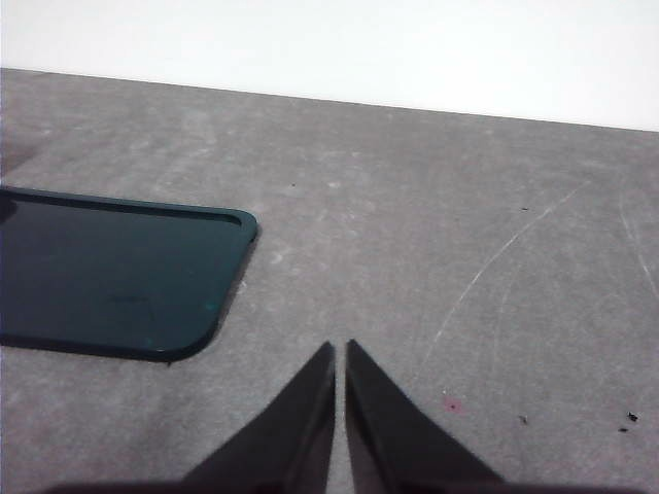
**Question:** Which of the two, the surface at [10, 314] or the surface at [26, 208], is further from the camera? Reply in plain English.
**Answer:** In this photo, of the surface at [10, 314] and the surface at [26, 208], the more distant one is the surface at [26, 208].

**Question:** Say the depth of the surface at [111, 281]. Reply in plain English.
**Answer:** The surface at [111, 281] lies at roughly 311 mm from the camera.

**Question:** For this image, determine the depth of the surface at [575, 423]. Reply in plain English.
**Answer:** From the viewpoint of this photo, the surface at [575, 423] is 249 mm away.

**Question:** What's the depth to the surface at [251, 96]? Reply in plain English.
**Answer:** The depth of the surface at [251, 96] is 686 mm.

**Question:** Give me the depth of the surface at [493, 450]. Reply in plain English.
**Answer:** From where the picture was taken, the surface at [493, 450] is about 232 mm away.

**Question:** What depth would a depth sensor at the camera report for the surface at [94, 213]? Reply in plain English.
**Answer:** The camera's distance to the surface at [94, 213] comes out to 380 mm.

